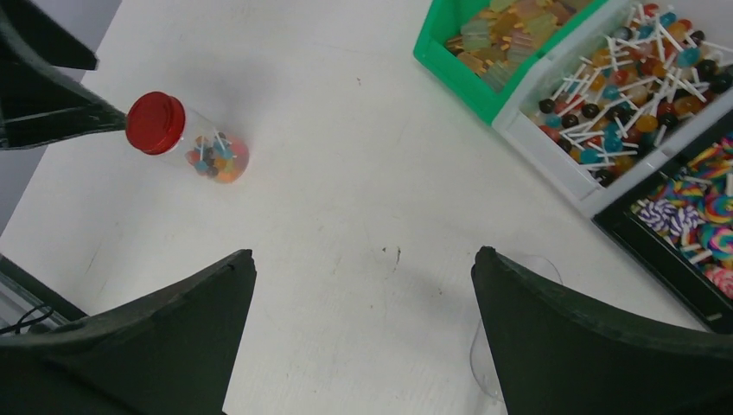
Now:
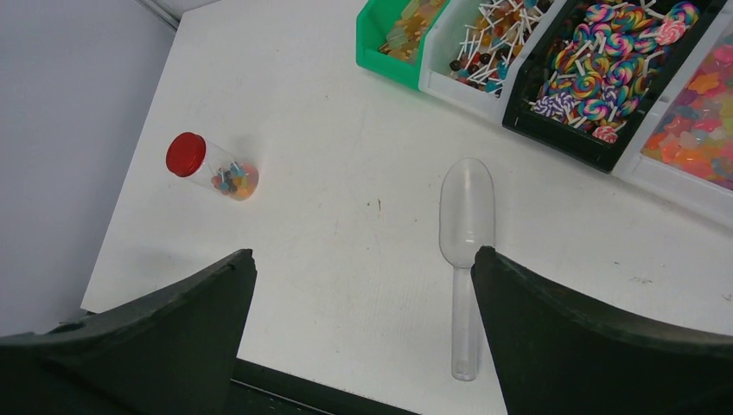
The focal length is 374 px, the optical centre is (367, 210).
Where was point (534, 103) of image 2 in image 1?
[644, 205]
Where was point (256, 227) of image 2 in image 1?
[233, 227]
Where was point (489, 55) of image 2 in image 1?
[597, 109]
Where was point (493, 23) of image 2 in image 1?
[616, 64]
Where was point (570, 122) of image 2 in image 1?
[685, 248]
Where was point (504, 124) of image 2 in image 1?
[595, 219]
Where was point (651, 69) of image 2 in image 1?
out of view
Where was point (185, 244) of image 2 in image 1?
[139, 215]
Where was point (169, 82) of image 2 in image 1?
out of view
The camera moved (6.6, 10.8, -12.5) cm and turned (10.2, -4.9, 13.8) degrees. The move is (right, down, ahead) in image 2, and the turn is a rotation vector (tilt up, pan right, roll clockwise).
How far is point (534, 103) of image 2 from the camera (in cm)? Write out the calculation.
Match in image 1: (644, 205)
Lens distortion: small
Without the rotation = (644, 205) rotated by (-10.2, 4.9, -13.8) degrees = (694, 198)
Parallax in x = 694 − 534 = 160 px
Pixels from centre = 694 − 367 = 327 px
Depth = (focal length × move right − pixels from centre × move ahead) ÷ parallax = (374 × 6.6 − 327 × (-12.5)) ÷ 160 = (2468.4 − (-4087.5)) ÷ 160 = 6555.9 ÷ 160 = 41.0 cm
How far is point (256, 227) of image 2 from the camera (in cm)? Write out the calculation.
Match in image 1: (233, 227)
Lens distortion: small
Without the rotation = (233, 227) rotated by (-10.2, 4.9, -13.8) degrees = (280, 321)
Parallax in y = 321 − 227 = 94 px
Pixels from centre = 321 − 210 = 111 px
Depth = (focal length × move down − pixels from centre × move ahead) ÷ parallax = (374 × 10.8 − 111 × (-12.5)) ÷ 94 = (4039.2 − (-1387.5)) ÷ 94 = 5426.7 ÷ 94 = 57.7 cm
